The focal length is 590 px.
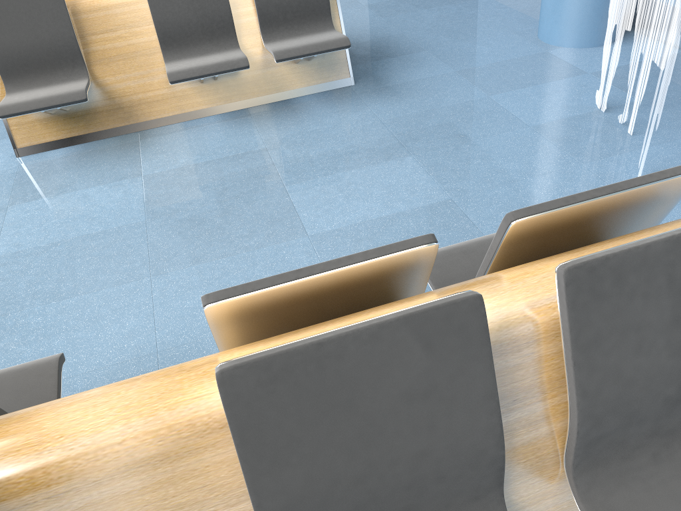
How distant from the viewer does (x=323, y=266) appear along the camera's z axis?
3.83 ft

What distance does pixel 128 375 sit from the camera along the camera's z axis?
219cm

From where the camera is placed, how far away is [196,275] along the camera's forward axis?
263 centimetres

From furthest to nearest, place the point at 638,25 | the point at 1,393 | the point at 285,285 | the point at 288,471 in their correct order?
the point at 638,25, the point at 1,393, the point at 285,285, the point at 288,471

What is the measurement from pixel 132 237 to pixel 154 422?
2024mm

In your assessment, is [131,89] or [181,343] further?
[131,89]

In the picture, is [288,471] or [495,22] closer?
[288,471]

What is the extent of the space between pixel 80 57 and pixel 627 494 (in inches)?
146

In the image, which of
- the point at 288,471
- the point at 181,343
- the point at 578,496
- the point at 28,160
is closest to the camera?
the point at 288,471

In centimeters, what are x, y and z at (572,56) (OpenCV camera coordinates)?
(165, -142, 420)

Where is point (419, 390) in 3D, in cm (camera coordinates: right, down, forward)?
(14, 25, 107)

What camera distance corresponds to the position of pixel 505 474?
1.26m

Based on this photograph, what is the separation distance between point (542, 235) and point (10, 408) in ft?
4.77

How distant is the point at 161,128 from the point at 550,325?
3.31 metres

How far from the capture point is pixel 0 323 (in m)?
2.50

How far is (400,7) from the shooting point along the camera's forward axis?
18.1ft

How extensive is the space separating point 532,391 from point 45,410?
0.95 metres

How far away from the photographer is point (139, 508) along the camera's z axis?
107 centimetres

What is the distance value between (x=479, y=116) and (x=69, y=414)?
121 inches

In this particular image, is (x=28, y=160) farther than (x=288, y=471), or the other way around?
(x=28, y=160)

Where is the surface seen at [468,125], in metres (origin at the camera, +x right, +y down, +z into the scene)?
(0.76, -0.78, 3.52)

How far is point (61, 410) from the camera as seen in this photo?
108cm

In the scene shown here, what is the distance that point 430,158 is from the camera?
3.25m
